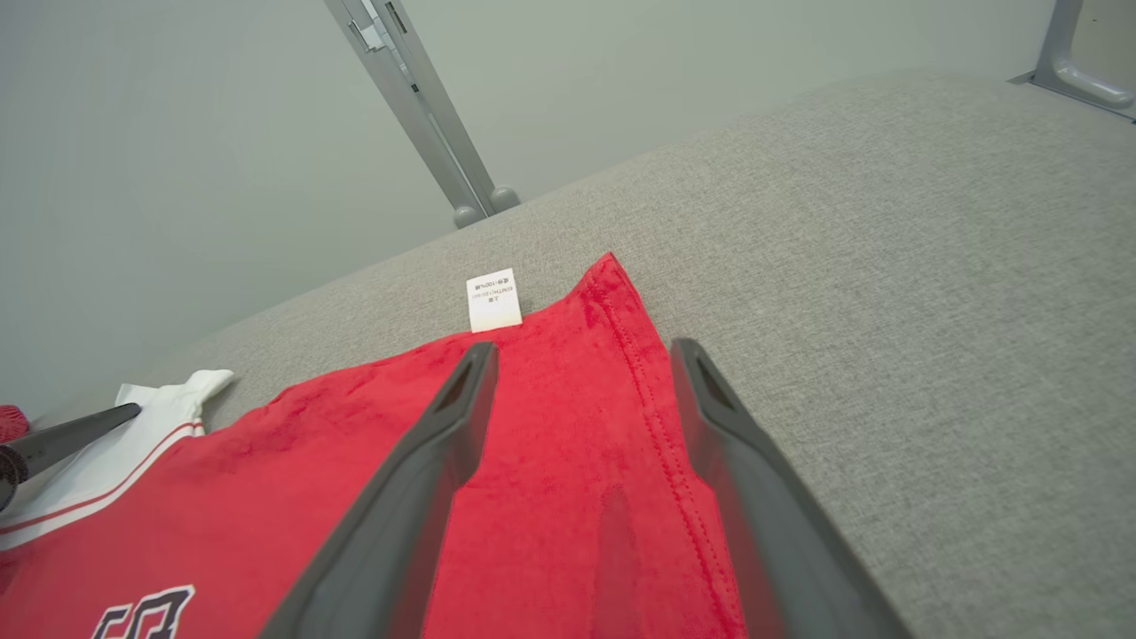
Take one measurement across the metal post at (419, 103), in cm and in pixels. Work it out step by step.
Actual span ~ 7.1 cm
Edges: (396, 117), (444, 89)
Apparent span = sqrt((444 - 396)**2 + (117 - 89)**2) = 56 px
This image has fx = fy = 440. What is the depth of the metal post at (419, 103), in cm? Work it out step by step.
Depth = focal length * actual span / apparent span = 440 * 7.1 / 56 = 55.8 cm
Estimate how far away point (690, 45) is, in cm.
51.8
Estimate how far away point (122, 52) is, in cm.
43.0
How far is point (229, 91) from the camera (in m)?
0.481
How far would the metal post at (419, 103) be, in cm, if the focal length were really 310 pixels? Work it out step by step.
Depth = focal length * actual span / apparent span = 310 * 7.1 / 56 = 39.3 cm
